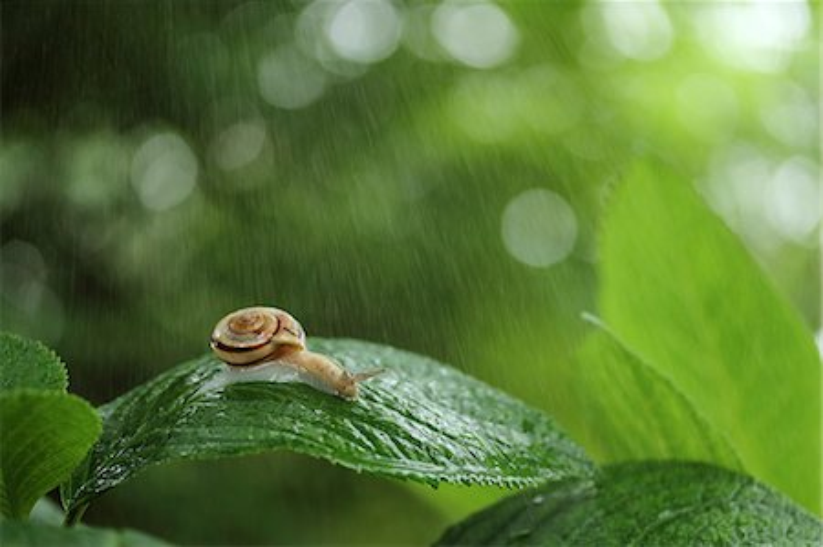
### Which is nearer in depth, the surface at (741, 339) or the large green leaf located at (331, 429)?
large green leaf located at (331, 429)

### I'm trying to tell which is farther from the camera, the surface at (772, 461) or the surface at (269, 408).
surface at (772, 461)

### What's the distance to the surface at (785, 385) from the camera position? Measure in m.
0.496

### How far apart, point to point, are the large green leaf located at (331, 429) and the surface at (741, 339)? Measure in m.
0.161

